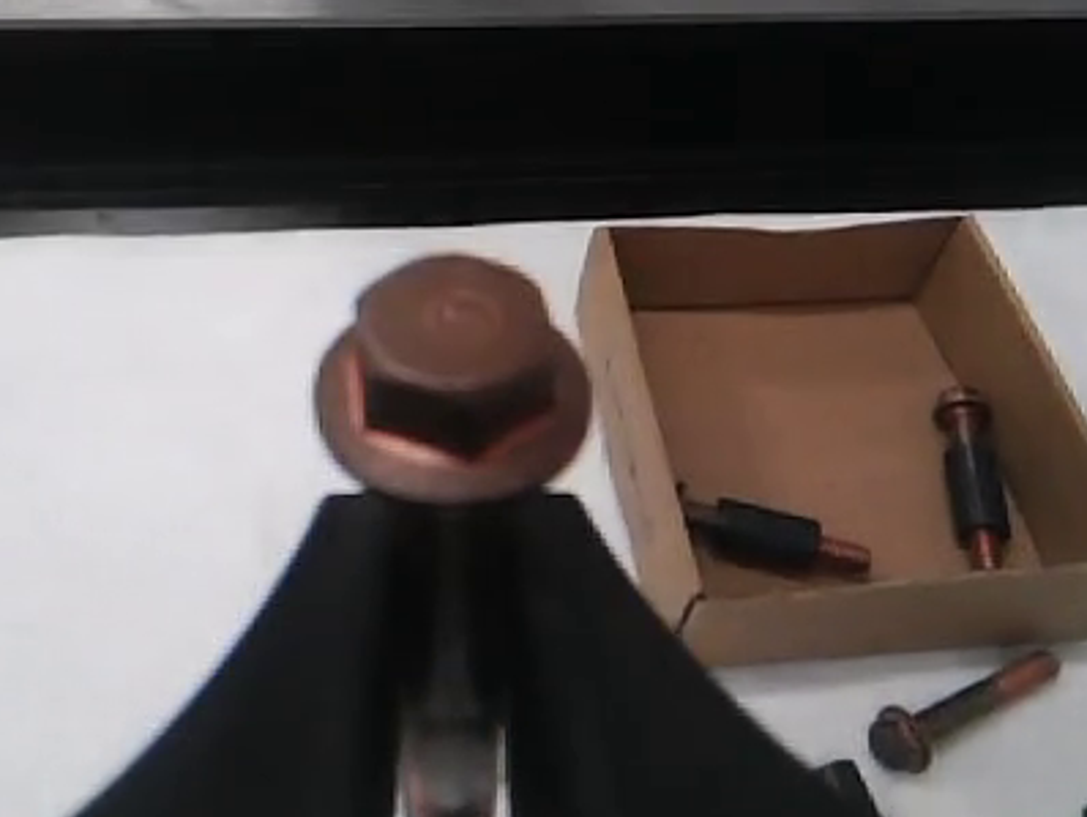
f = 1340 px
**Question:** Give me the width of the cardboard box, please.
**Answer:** 6.2 in

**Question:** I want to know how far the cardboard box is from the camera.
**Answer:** 20.5 in

